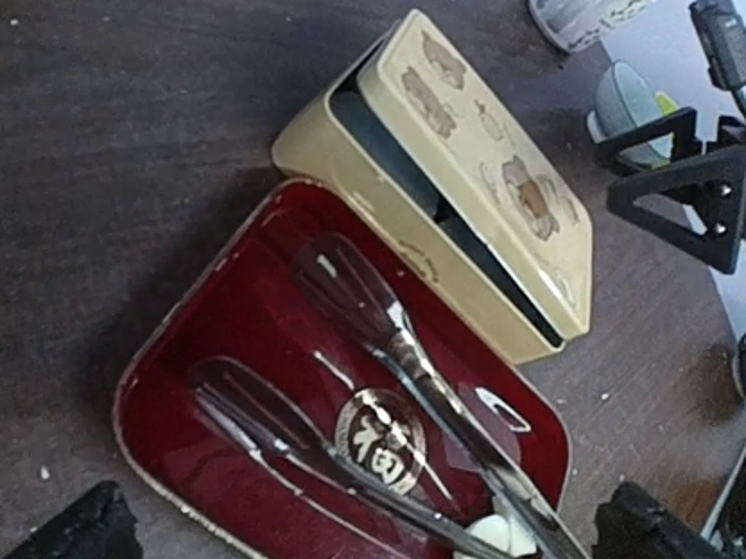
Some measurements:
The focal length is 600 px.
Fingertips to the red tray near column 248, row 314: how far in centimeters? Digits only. 17.8
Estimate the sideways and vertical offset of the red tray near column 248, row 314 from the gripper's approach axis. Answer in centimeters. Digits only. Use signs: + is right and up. (-5.3, -6.4)
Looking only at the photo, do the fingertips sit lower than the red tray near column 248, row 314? yes
